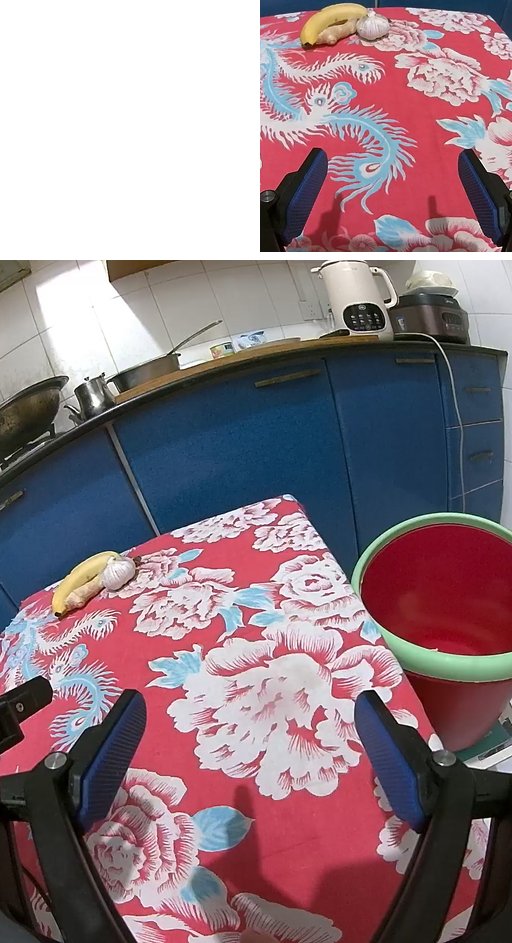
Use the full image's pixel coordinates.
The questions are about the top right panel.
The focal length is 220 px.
- Tell me the width of the garlic bulb at (372, 26) in the real world.
A) 0.027 meters
B) 0.052 meters
- B
- What depth would a depth sensor at the camera report for the red floral cloth at (435, 134)?
A) 0.459 meters
B) 0.235 meters
C) 0.896 meters
D) 1.749 meters
- B
- From this vantage point, how far off is the yellow banana at (328, 17)?
A) 0.357 meters
B) 0.202 meters
C) 0.631 meters
- A
